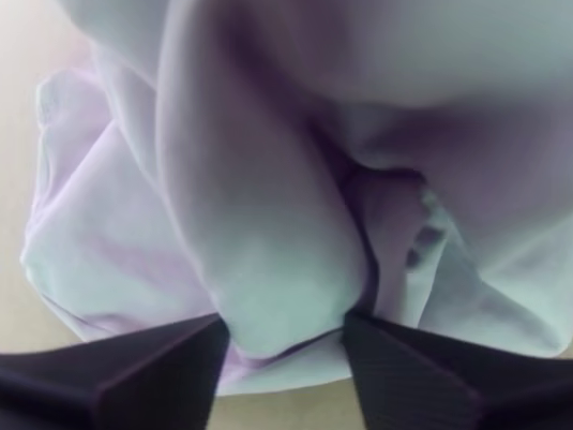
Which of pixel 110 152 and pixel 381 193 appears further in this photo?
pixel 110 152

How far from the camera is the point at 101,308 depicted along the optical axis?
135 mm

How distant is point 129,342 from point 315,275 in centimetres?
5.3

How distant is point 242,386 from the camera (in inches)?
4.68

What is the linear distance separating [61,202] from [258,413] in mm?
116

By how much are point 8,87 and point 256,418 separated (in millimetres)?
233

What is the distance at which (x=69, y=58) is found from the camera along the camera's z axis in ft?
0.57

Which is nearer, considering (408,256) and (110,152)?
(408,256)

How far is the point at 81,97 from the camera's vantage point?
15.4 cm

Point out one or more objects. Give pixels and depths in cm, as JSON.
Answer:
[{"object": "t-shirt", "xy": [268, 262], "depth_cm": 9.8}]

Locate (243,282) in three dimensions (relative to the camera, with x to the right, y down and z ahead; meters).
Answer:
(-0.012, 0.018, 0.100)

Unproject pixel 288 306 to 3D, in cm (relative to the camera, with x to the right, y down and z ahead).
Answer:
(0.1, 2.6, 10.4)

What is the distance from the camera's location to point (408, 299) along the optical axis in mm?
113

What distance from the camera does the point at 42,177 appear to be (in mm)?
154

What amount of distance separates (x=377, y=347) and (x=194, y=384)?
0.144 feet

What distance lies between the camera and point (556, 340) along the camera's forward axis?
122 millimetres

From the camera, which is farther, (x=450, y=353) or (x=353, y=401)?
(x=353, y=401)

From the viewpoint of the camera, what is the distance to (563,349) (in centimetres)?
12.2
